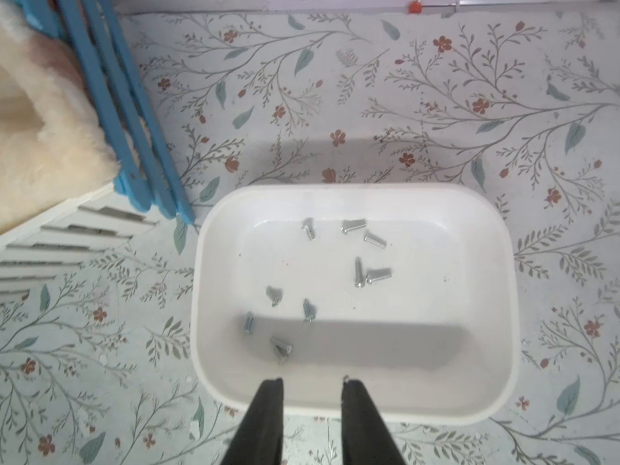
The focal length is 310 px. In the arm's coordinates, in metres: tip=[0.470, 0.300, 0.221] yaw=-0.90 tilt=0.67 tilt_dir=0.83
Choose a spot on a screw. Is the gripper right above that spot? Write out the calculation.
Screw: at (370, 236)
Spot straight below the gripper: (339, 326)
Offset right in the picture ≈ 0.032 m
Offset up in the picture ≈ 0.079 m
Picture right, in the arm's axes = (cos(yaw), sin(yaw)) = (cos(-0.90), sin(-0.90)) = (0.622, -0.783)
Picture up, in the arm's axes = (-sin(yaw), cos(yaw)) = (0.783, 0.622)
Move = offset right × picture right + offset up × picture up = 0.032 × (0.622, -0.783) + 0.079 × (0.783, 0.622) = (0.082, 0.024) m
Target = tip + move = (0.470, 0.300) + (0.082, 0.024) = (0.552, 0.324) m
Distance to move = √(0.082² + 0.024²) = 0.085 m
Lined up (within 0.02 m)? 0.085 ≥ 0.02, so no
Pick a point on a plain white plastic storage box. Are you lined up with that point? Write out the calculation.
Plain white plastic storage box: at (419, 333)
Spot straight below the gripper: (339, 326)
Offset right in the picture ≈ 0.075 m
Offset up in the picture ≈ -0.006 m
Picture right, in the arm's axes = (cos(yaw), sin(yaw)) = (cos(-0.90), sin(-0.90)) = (0.622, -0.783)
Picture up, in the arm's axes = (-sin(yaw), cos(yaw)) = (0.783, 0.622)
Move = offset right × picture right + offset up × picture up = 0.075 × (0.622, -0.783) + (-0.006) × (0.783, 0.622) = (0.042, -0.062) m
Target = tip + move = (0.470, 0.300) + (0.042, -0.062) = (0.512, 0.238) m
Distance to move = √(0.042² + (-0.062)²) = 0.075 m
Lined up (within 0.02 m)? 0.075 ≥ 0.02, so no
